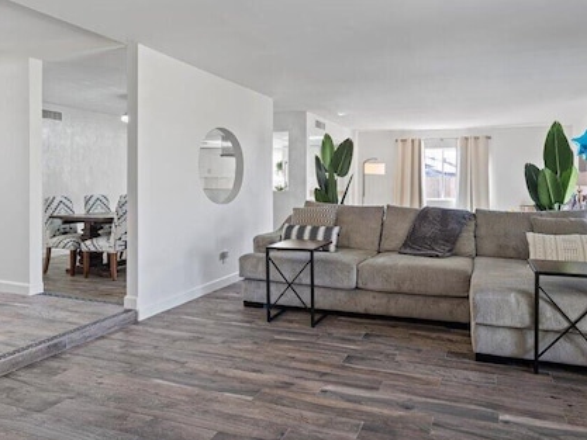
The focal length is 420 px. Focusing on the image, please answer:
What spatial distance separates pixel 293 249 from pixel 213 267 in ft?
5.18

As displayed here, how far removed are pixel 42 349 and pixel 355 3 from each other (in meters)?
3.07

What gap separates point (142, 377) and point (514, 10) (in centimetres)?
331

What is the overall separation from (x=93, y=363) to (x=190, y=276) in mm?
1531

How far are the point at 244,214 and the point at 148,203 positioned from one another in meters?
1.60

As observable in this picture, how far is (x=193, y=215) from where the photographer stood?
4.54 meters

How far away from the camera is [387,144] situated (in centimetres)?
933

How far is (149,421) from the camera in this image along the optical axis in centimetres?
228

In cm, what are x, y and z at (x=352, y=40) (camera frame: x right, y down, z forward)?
(48, -146, 332)

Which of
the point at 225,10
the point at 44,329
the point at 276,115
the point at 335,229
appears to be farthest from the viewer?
the point at 276,115

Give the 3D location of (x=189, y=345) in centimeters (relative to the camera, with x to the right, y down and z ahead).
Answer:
(-74, 90, 329)

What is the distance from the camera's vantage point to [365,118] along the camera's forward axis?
7.53 metres

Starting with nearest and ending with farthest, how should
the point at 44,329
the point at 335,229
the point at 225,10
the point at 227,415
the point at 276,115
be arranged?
the point at 227,415 → the point at 225,10 → the point at 44,329 → the point at 335,229 → the point at 276,115

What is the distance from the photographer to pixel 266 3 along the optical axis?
2.69m

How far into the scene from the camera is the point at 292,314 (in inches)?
157

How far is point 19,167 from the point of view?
4511 mm

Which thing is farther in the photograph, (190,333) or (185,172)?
(185,172)

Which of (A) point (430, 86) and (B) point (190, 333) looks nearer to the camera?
(B) point (190, 333)

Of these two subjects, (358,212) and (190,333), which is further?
(358,212)

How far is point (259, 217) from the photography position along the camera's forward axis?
573cm

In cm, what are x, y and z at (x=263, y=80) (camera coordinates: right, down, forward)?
(-32, -159, 483)

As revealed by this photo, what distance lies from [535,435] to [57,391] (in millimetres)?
2567

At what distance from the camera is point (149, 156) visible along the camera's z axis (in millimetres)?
3921
